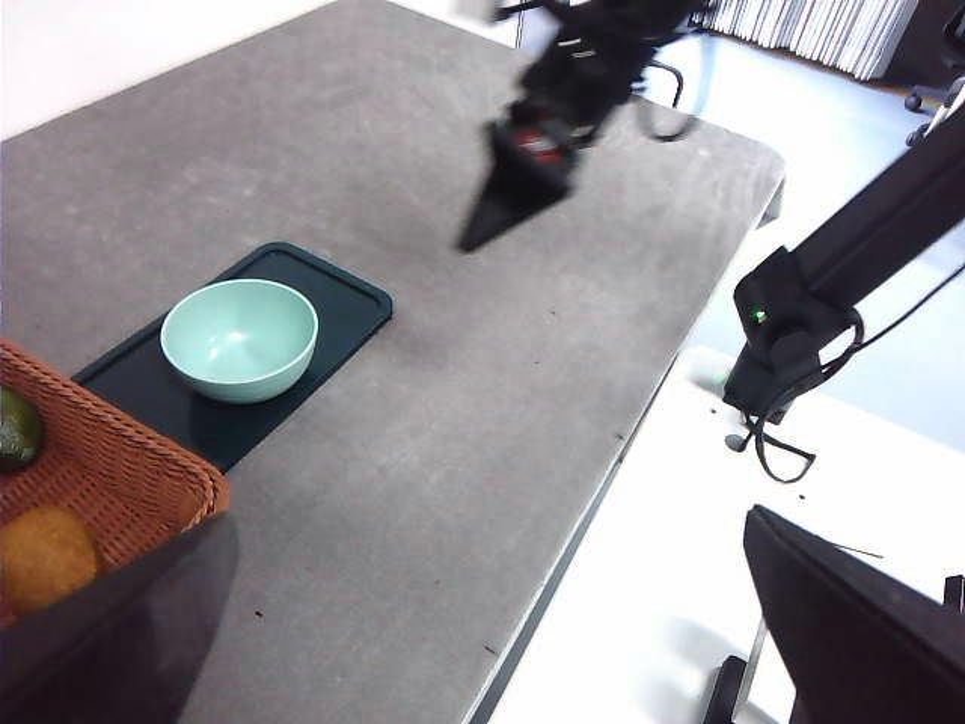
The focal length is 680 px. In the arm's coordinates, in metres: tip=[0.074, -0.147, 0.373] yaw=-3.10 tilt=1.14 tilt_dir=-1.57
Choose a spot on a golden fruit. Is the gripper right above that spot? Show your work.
Golden fruit: pixel (45, 557)
Spot straight below the gripper: below the picture
Error right in the picture ≈ -0.251 m
Error up in the picture ≈ 0.147 m
Picture right, in the arm's axes = (cos(yaw), sin(yaw)) = (cos(-3.10), sin(-3.10)) = (-0.999, -0.042)
Picture up, in the arm's axes = (-sin(yaw), cos(yaw)) = (0.042, -0.999)
Move = error right × picture right + error up × picture up = -0.251 × (-0.999, -0.042) + 0.147 × (0.042, -0.999) = (0.257, -0.136) m
Target = tip + move = (0.074, -0.147) + (0.257, -0.136) = (0.331, -0.283) m
Length of the move = √(0.257² + (-0.136)²) = 0.291 m
Lined up (within 0.02 m)? 0.291 ≥ 0.02, so no
